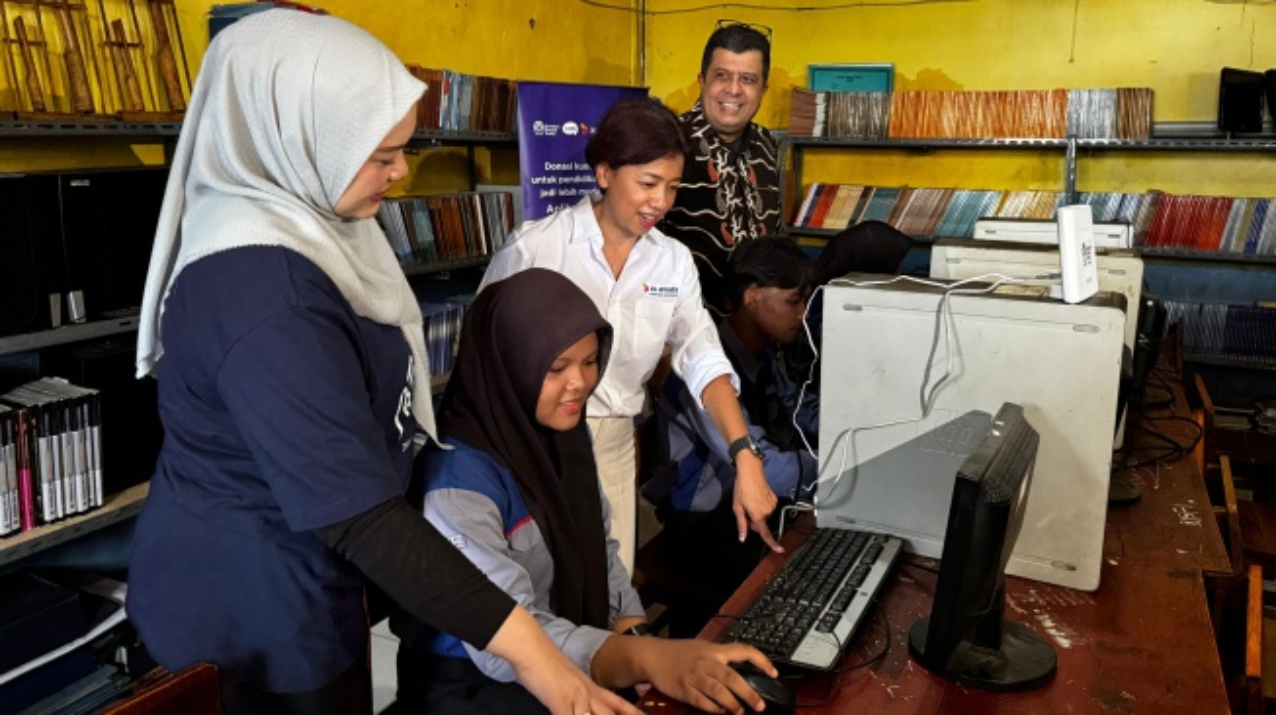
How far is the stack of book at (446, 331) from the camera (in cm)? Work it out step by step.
Edge pixels: (446, 299), (446, 373)
True span ≈ 25.4 cm
Span in the image = 373 − 299 = 74 px
Focal length ≈ 980 px
Distance from the camera = focal length × true span ÷ span in the image = 980 × 25.4 ÷ 74 = 336.4 cm
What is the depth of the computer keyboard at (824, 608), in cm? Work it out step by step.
Edge pixels: (853, 530), (774, 664)
True span ≈ 20.0 cm
Span in the image = √((853 − 774)² + (664 − 530)²) = 156 px
Distance from the camera = focal length × true span ÷ span in the image = 980 × 20.0 ÷ 156 = 125.6 cm
